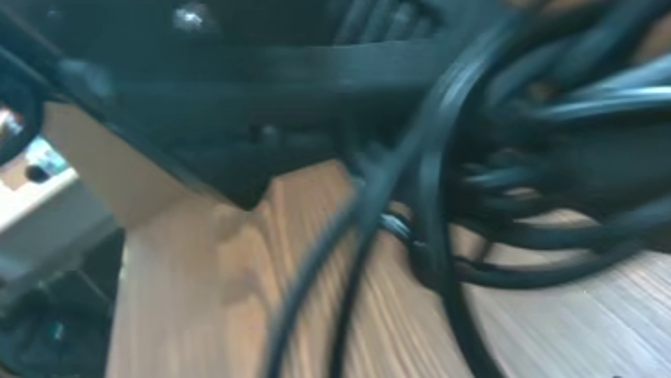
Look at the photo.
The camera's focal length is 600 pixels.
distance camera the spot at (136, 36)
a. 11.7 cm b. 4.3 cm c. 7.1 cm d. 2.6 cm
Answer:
a.
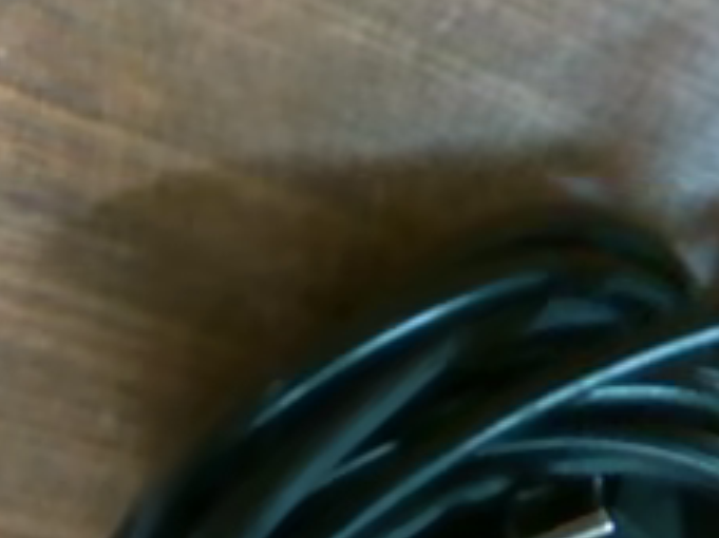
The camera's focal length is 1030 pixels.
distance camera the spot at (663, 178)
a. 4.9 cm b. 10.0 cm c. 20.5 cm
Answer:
b.
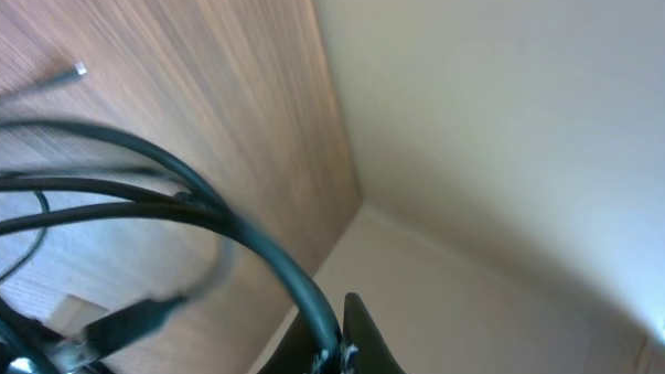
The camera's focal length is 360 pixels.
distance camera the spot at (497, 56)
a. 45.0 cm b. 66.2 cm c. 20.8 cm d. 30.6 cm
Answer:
a.
